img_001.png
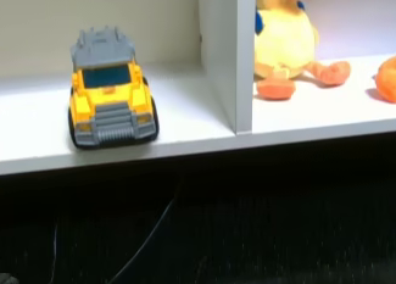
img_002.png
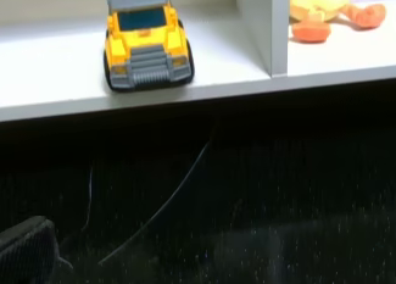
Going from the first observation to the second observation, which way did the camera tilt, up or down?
down
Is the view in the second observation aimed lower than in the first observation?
yes
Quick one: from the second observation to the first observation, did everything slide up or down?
down
